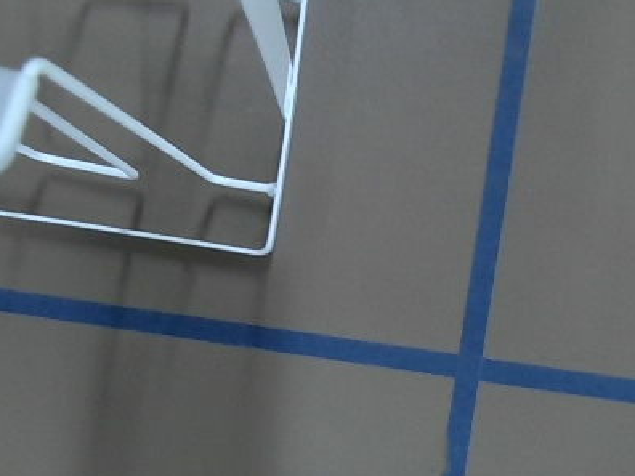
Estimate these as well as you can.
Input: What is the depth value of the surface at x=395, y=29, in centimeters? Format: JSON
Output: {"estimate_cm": 31.1}
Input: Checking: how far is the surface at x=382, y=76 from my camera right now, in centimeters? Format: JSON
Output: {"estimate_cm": 31.0}
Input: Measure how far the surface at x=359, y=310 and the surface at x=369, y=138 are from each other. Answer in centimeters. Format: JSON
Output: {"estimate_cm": 7.1}
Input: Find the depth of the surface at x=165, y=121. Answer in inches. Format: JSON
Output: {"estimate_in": 12.3}
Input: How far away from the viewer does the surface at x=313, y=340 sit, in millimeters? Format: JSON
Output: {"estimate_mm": 308}
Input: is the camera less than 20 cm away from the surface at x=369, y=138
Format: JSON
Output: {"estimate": false}
